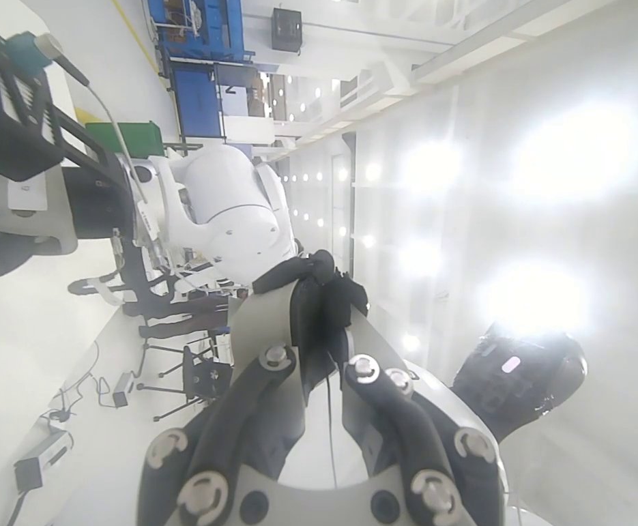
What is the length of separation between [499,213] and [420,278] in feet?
4.97

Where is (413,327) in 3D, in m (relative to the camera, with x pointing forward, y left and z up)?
(4.697, -1.509, -1.062)

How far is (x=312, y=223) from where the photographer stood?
23.157 ft

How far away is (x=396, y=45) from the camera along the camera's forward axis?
11.394ft

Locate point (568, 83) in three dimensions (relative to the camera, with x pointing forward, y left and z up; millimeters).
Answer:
(2303, -1833, 1289)

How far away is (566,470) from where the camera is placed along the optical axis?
2.71 m

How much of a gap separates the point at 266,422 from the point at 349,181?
615.9 cm

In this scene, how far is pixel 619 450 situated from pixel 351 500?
140.49 inches

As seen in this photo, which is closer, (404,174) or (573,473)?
(573,473)

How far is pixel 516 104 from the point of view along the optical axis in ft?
8.83

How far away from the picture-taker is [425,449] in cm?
6.4

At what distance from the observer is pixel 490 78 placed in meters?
2.96

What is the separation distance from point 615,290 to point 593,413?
45.04 inches

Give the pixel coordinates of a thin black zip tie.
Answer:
[330,424]

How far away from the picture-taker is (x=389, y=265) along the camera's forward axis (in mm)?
5127

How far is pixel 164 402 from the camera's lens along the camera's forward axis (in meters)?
2.51

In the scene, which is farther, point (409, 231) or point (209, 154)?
point (409, 231)

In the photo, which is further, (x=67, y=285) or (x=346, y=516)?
(x=67, y=285)
